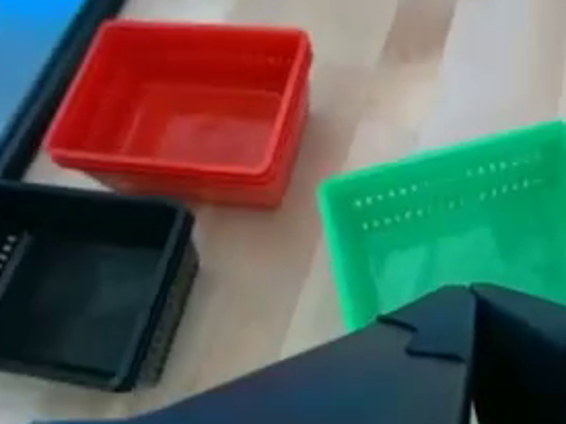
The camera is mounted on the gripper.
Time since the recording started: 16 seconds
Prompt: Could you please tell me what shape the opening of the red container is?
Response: Rectangular with rounded corners

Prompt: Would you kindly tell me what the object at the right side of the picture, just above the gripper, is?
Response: It is a green plastic basket with small holes in its side.

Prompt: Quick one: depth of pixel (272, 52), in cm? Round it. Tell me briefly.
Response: About 45 centimetres.

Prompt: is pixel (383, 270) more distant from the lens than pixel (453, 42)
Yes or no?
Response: no

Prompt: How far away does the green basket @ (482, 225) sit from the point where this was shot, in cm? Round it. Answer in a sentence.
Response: The camera is 39 centimetres from the green basket @ (482, 225).

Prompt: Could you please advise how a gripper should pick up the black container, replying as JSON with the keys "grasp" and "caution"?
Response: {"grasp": "Pinch one side wall at the rim and lift straight up", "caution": "Grip gently so the wall does not bend, and keep it level"}

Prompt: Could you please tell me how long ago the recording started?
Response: The recording started 16 seconds ago.

